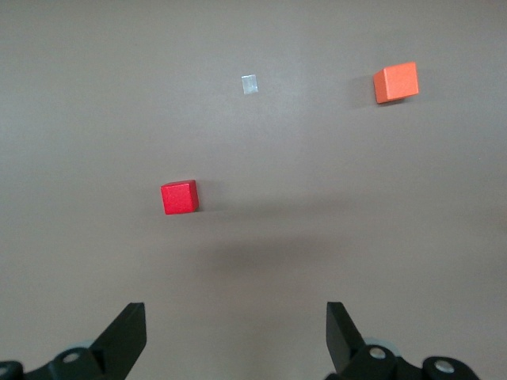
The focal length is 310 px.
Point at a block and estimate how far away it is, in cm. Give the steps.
Pixel: (394, 82)
Edges: (392, 65), (399, 98)
Apparent size = √((399 - 392)² + (98 - 65)²) = 34 px
Physical size ≈ 5.0 cm
Depth = focal length × physical size / apparent size = 310 × 5.0 / 34 = 45.6 cm
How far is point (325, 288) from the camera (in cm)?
57.0
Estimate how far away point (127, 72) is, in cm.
51.6
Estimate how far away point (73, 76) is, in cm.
51.9
